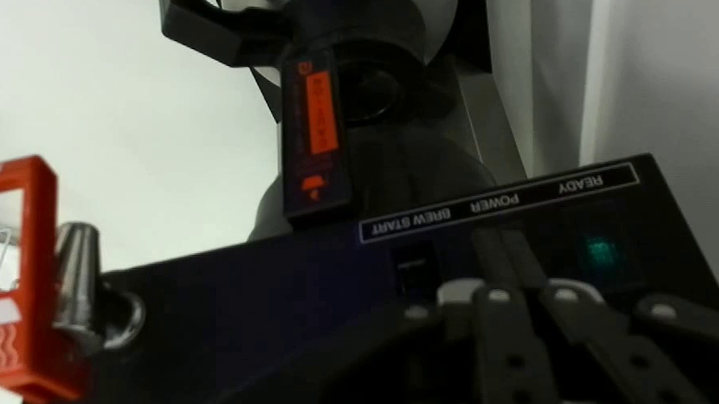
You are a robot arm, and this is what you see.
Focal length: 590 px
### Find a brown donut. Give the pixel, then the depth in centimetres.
The camera can't see the brown donut from here.

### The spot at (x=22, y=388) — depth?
Roughly 15.8 cm from the viewpoint.

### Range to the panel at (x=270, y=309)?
Roughly 19.2 cm.

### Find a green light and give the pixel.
(x=602, y=252)

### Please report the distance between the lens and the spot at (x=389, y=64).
I'd say 35.0 cm.

